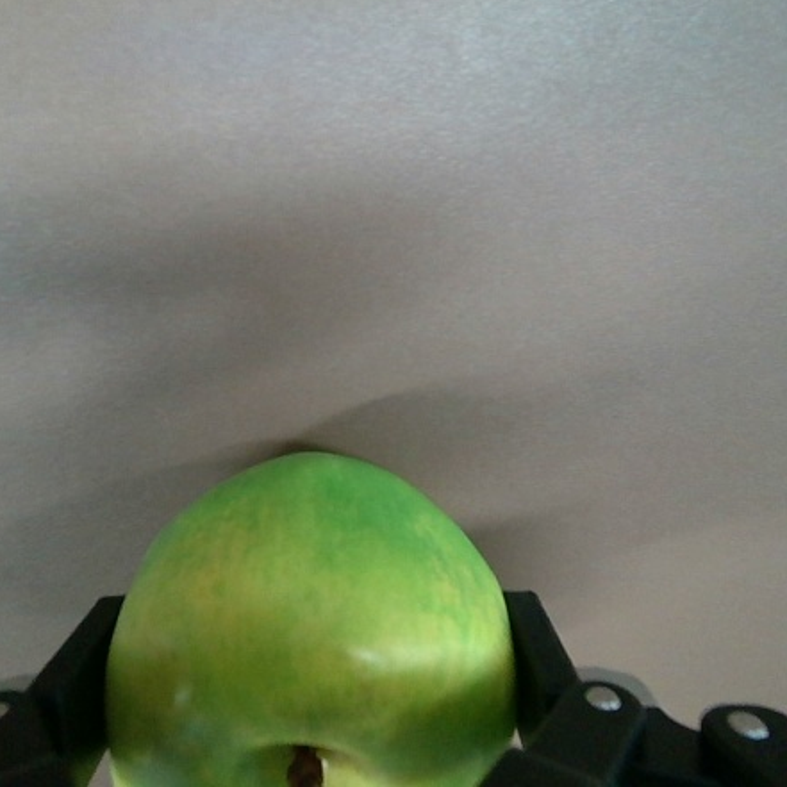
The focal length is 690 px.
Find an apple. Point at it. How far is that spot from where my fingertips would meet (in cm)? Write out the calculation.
Where the fingertips would meet: at (319, 612), depth ≈ 16.4 cm
Apple: at (314, 636), depth ≈ 10.9 cm
Ahead = object depth - fingertip depth = 10.9 - 16.4 = -5.5 cm
Right of the fingertips ≈ 0.3 cm
Down from the fingertips ≈ -1.6 cm
Total distance = sqrt(ahead^2 + right^2 + down^2) = sqrt((-5.5)^2 + 0.3^2 + (-1.6)^2) = 5.7 cm
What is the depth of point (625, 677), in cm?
18.9
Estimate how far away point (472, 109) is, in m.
0.15
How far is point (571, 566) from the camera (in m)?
0.18
